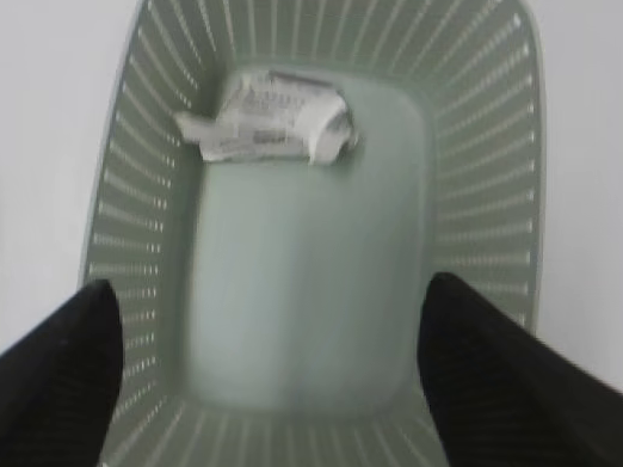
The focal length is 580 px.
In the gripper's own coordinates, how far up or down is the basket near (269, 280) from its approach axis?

down by 7.5 centimeters

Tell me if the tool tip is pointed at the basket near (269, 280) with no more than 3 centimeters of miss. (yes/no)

no

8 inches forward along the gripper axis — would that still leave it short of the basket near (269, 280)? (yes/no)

no

